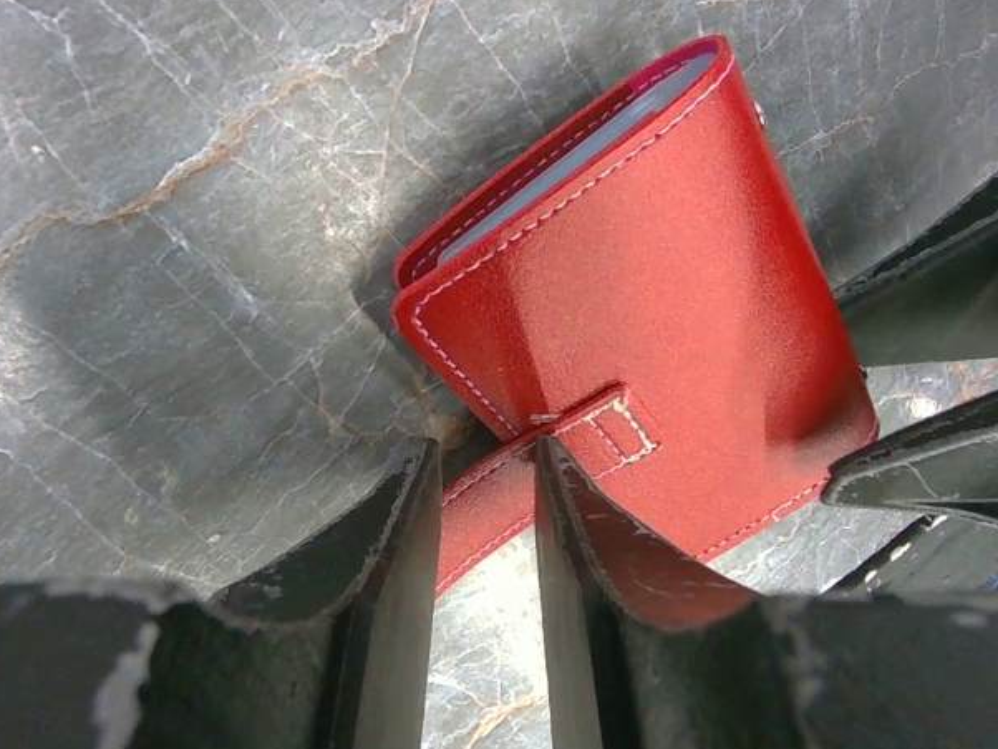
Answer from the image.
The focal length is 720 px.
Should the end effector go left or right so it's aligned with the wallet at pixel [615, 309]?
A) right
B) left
A)
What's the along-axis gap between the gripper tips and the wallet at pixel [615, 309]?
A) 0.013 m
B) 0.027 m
A)
